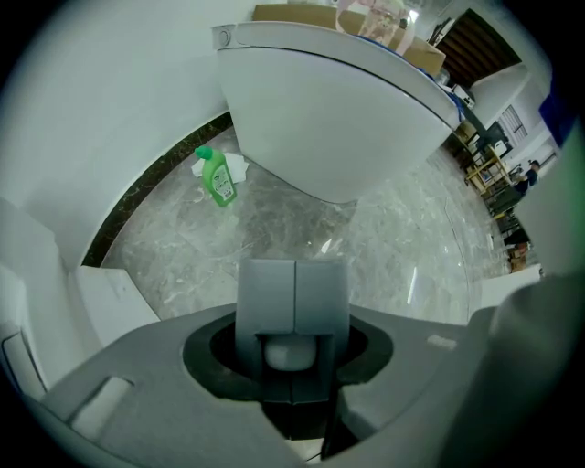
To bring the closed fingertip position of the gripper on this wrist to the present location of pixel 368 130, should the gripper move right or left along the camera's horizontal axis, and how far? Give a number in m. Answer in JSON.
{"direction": "right", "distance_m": 0.160}

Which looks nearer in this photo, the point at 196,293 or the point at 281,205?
the point at 196,293

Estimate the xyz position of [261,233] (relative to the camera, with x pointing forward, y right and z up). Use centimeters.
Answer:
(46.4, -9.1, -0.5)

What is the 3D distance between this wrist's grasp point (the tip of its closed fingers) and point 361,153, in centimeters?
34.4

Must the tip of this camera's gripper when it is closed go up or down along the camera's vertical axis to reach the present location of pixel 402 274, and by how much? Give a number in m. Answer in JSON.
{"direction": "down", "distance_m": 0.126}

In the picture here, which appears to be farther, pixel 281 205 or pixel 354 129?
pixel 281 205

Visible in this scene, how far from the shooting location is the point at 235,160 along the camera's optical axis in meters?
0.534

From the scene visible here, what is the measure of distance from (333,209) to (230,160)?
47.8cm

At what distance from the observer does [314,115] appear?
0.854ft

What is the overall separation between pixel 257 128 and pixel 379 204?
0.607 m

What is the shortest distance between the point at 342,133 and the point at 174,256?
0.619 m

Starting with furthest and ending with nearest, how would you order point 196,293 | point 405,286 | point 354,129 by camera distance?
point 405,286 → point 196,293 → point 354,129

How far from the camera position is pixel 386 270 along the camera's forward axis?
470 millimetres

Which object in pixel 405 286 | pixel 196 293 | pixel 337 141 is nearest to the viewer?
pixel 337 141

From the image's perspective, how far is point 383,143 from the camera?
0.777ft

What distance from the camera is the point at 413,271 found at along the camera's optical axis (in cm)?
48.5

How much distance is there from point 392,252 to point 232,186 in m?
0.685

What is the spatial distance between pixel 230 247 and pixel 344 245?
397 mm

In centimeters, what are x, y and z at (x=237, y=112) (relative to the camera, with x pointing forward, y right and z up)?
(36.6, -17.4, 40.5)

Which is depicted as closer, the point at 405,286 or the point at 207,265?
the point at 207,265

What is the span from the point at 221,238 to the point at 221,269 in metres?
0.105

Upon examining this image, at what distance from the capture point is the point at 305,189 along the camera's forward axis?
52.2 cm

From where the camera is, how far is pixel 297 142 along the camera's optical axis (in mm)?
354

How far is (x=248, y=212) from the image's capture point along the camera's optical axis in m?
0.485

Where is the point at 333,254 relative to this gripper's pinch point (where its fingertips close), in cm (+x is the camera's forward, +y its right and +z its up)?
(35.8, 14.8, -2.5)

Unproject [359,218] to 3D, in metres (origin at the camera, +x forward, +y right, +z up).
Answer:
(0.536, 0.295, 0.059)

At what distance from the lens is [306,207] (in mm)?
521
